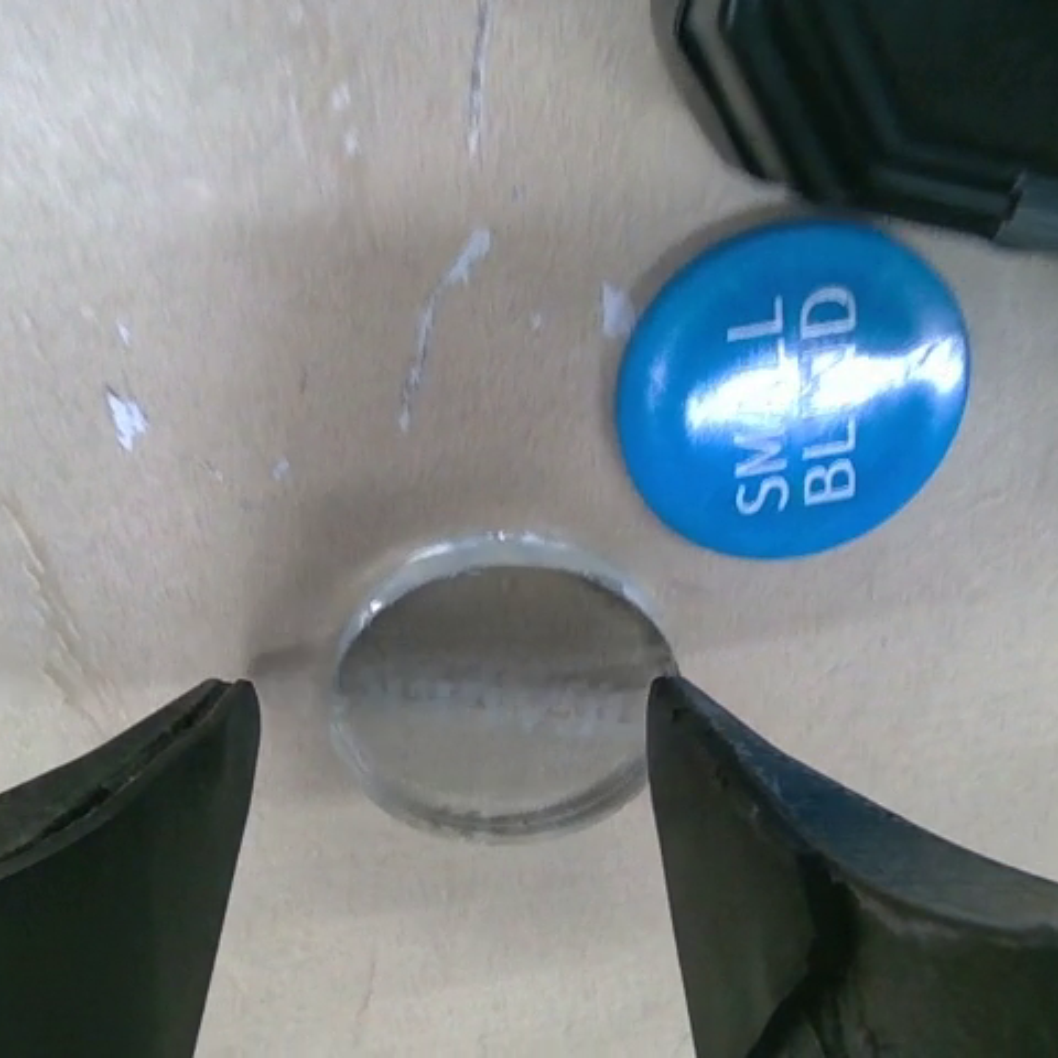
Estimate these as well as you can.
Planning a pinch grasp: is the blue button narrower than the 0.09 meters finger gap? (Y/N)
Y
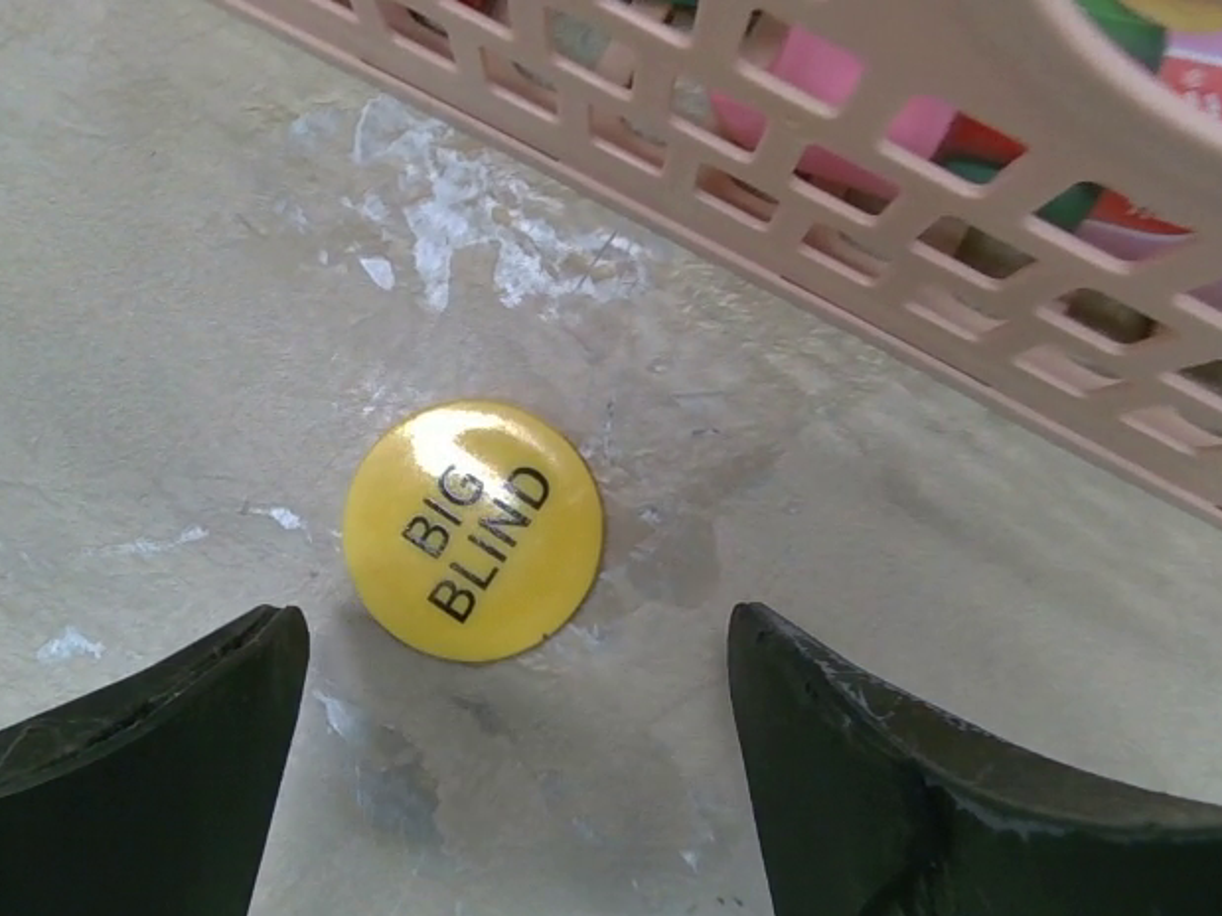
Planning a pinch grasp: is the yellow Big Blind button narrower than the 0.033 meters finger gap? (Y/N)
N
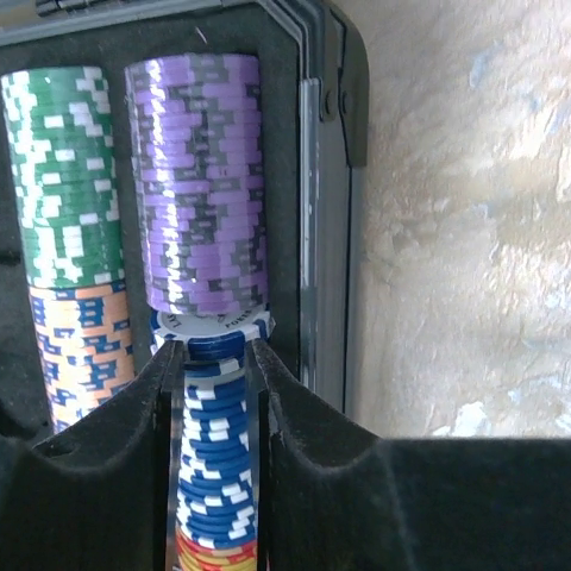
Planning a pinch grasp: is the purple chips narrower than the 0.06 meters finger gap? (Y/N)
Y
